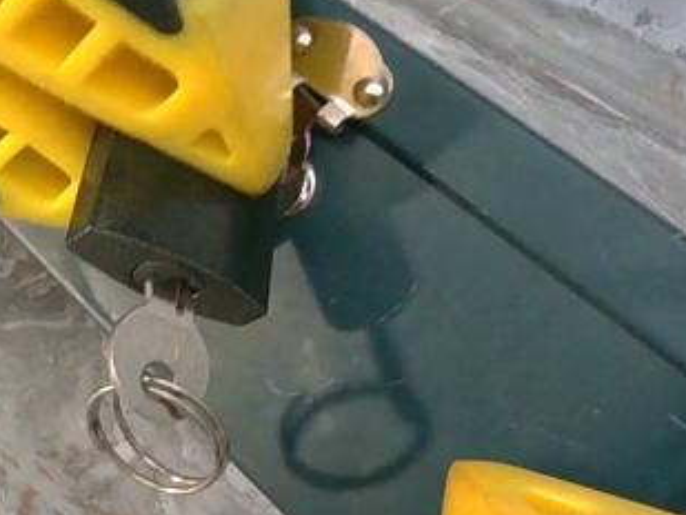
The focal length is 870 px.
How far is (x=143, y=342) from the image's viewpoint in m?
0.10

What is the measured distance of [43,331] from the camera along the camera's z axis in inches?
9.38

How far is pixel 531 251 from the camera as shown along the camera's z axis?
11.8 cm

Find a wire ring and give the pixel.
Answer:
(158, 431)

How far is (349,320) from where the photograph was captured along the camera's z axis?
0.406 feet

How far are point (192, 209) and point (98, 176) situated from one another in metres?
0.01

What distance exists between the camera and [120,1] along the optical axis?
0.08 meters

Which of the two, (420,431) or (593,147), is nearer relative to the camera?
(420,431)

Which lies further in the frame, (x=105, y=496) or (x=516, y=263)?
(x=105, y=496)

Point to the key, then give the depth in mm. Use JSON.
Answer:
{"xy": [158, 356], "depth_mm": 104}

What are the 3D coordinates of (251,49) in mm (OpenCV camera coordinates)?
(-10, -23, 93)

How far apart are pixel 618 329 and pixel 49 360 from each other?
0.17 m

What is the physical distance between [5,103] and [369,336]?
58 millimetres

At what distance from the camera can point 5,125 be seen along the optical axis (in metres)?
0.09

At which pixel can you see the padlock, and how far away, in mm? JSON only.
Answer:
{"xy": [174, 231], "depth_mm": 96}

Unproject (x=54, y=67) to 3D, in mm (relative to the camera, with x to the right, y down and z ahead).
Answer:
(-29, -19, 84)

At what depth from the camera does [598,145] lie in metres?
0.43

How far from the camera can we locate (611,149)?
16.88 inches

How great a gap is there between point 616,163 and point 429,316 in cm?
32.3

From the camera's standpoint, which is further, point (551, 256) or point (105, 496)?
point (105, 496)
